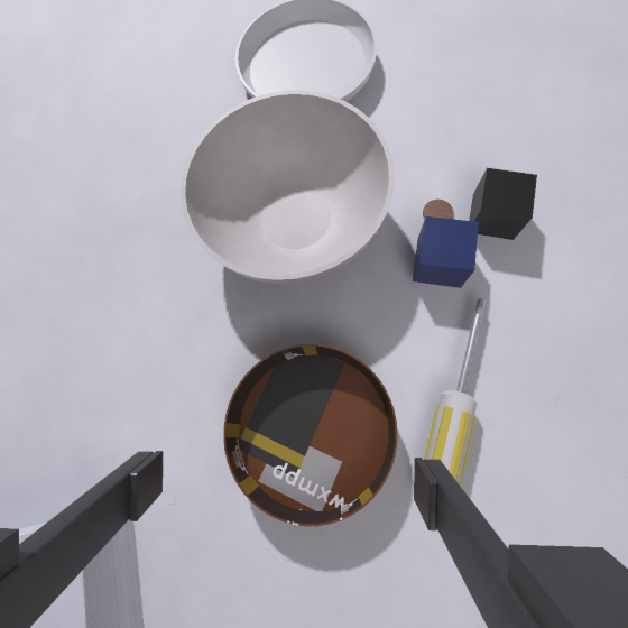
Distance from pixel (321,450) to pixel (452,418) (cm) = 7.6
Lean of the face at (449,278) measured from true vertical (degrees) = 0
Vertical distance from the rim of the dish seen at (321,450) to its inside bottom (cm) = 2.3
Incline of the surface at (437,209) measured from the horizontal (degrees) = 0
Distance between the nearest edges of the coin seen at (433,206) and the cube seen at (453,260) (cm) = 1.0
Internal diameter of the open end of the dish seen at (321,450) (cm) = 9.2
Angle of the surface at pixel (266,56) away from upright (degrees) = 90
